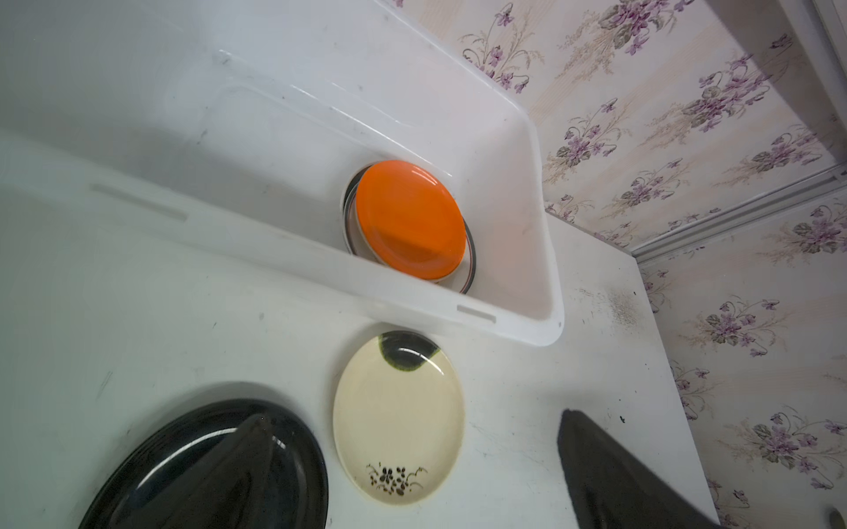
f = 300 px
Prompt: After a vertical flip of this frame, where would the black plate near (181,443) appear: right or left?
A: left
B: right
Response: A

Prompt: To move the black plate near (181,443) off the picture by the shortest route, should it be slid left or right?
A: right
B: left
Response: B

